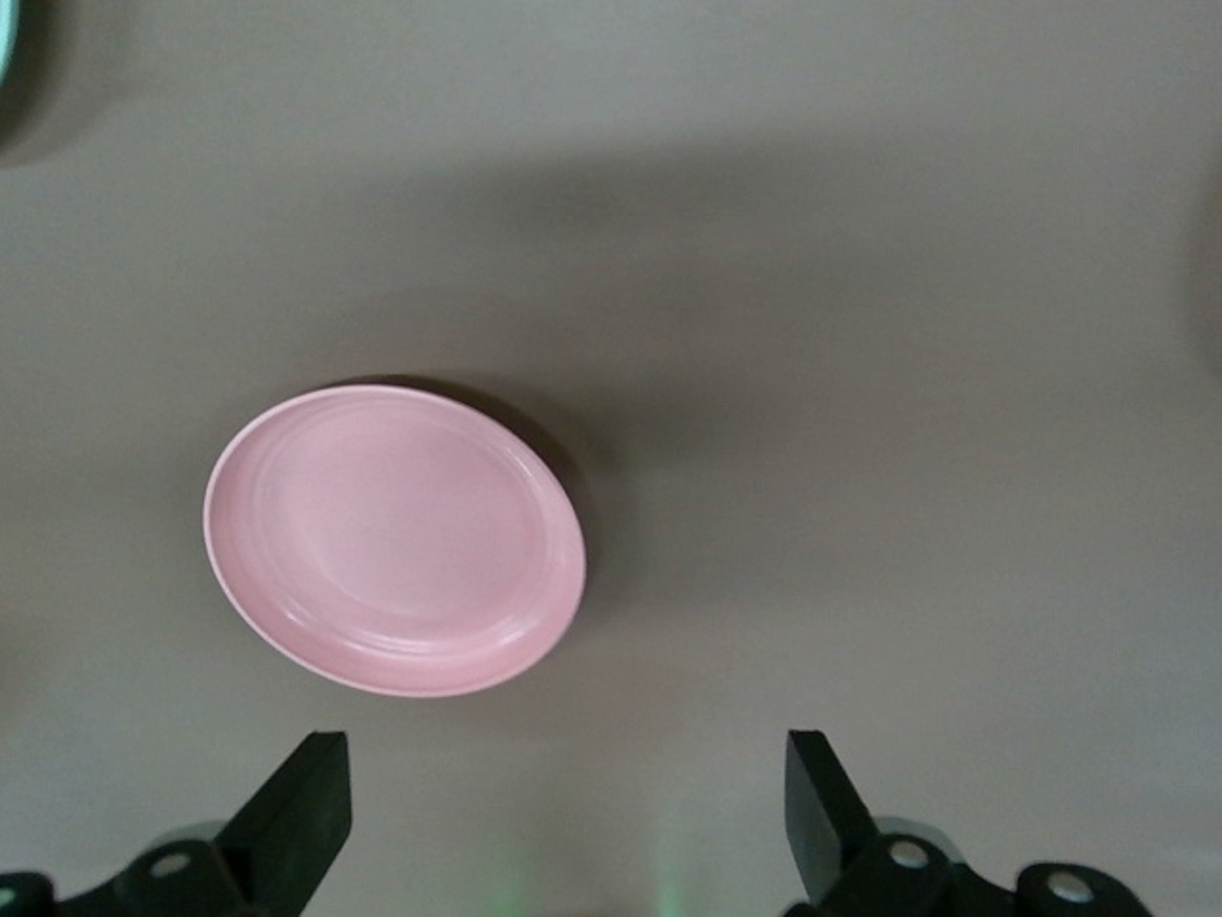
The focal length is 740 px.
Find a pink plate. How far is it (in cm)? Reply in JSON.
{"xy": [392, 535], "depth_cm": 41.0}
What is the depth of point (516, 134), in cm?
31.4
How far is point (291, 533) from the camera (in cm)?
40.7
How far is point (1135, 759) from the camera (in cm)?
49.8
